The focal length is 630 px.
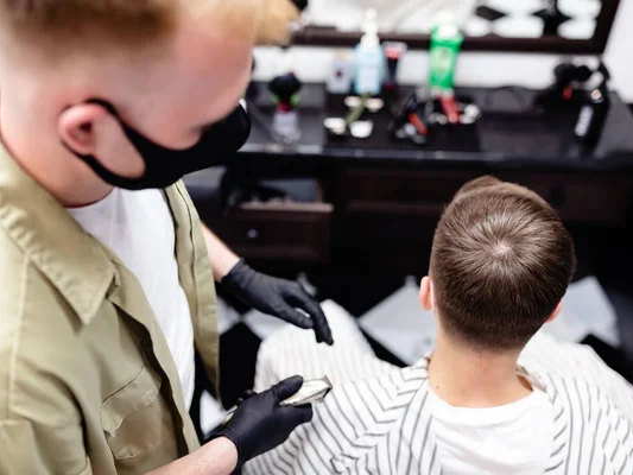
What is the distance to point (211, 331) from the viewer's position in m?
1.49

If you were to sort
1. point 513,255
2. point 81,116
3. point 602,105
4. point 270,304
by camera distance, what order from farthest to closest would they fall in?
point 602,105, point 270,304, point 513,255, point 81,116

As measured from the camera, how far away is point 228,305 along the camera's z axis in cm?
264

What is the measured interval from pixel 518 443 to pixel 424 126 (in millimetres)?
1332

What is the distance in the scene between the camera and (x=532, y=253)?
1134 mm

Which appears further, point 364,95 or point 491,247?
point 364,95

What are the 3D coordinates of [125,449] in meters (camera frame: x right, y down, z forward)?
(-0.35, 0.38, 1.15)

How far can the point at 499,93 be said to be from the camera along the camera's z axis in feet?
8.29

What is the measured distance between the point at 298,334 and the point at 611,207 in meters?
1.29

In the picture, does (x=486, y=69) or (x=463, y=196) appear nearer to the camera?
(x=463, y=196)

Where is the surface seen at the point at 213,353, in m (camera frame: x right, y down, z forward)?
(-0.25, 0.28, 1.54)

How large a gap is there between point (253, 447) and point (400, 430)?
306mm

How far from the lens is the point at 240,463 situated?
4.30ft

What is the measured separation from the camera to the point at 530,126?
7.73 feet

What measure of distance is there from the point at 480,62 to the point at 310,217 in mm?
950

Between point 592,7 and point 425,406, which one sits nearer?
point 425,406

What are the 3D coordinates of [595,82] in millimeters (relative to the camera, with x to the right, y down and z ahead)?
(1106, -614, 2513)

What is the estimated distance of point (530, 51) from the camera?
8.03ft

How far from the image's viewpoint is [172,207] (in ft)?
4.21

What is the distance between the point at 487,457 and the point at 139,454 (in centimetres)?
66

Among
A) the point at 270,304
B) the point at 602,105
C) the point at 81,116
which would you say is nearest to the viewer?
the point at 81,116

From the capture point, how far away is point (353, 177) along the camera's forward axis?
227 centimetres

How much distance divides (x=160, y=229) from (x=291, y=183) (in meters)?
1.22
